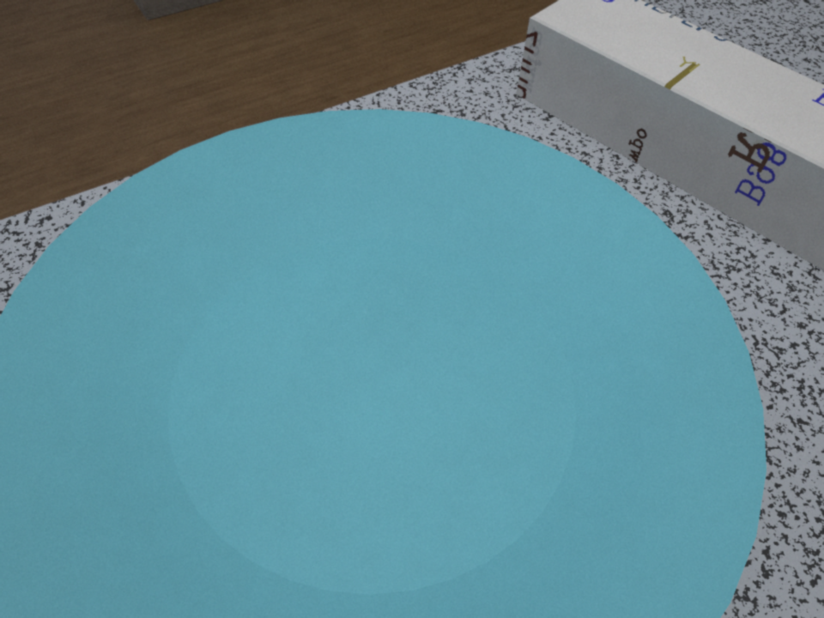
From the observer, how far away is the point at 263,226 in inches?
9.24

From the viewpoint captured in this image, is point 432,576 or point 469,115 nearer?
point 432,576

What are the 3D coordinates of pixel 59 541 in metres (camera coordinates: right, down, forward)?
(-0.080, 0.053, 0.162)

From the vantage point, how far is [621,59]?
253 millimetres

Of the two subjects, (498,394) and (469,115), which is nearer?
(498,394)

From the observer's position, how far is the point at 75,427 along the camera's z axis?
18.3 centimetres

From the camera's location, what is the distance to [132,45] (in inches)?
59.98

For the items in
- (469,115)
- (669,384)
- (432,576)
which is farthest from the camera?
(469,115)

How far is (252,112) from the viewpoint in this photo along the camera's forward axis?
140.1 cm

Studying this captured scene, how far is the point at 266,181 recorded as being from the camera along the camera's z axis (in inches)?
9.40

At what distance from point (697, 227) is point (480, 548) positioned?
14.4 centimetres

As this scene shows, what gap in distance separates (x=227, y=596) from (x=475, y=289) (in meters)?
0.12

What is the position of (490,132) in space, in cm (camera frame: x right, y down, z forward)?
(2.7, -6.1, 24.5)

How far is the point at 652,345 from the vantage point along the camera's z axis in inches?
8.05

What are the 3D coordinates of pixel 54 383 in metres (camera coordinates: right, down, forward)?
(-0.094, 0.020, 0.188)

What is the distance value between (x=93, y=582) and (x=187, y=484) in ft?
0.11

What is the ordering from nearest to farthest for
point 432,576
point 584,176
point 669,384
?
point 432,576
point 669,384
point 584,176

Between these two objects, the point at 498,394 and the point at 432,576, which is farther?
the point at 498,394

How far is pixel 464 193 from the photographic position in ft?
0.79

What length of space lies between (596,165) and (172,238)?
0.16m

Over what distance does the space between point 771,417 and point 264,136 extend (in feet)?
0.60

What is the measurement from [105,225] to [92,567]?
0.10 meters

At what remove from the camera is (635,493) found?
180mm
